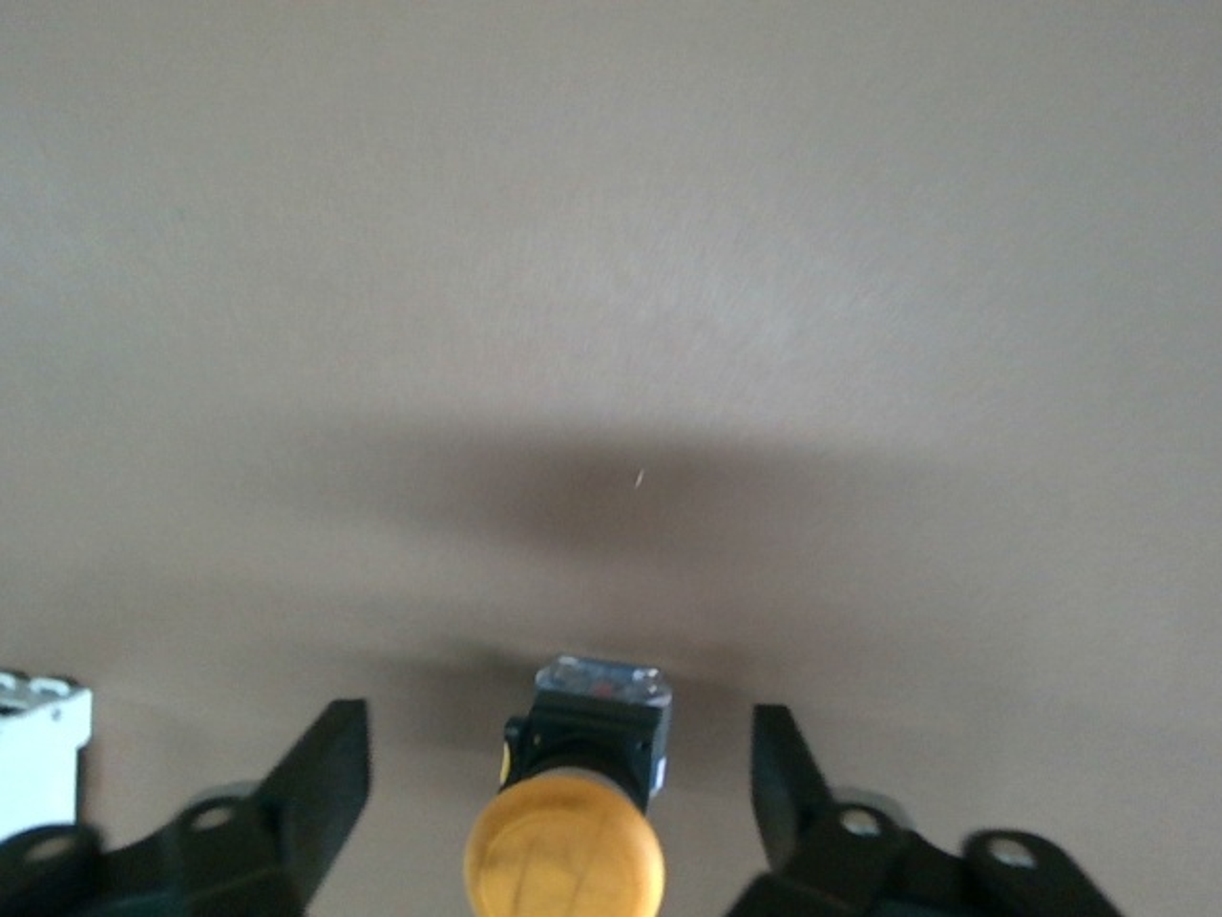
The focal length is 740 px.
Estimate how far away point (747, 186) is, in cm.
19.7
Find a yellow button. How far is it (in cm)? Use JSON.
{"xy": [562, 845], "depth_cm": 13.4}
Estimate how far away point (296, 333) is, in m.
0.209
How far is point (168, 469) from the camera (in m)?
0.215
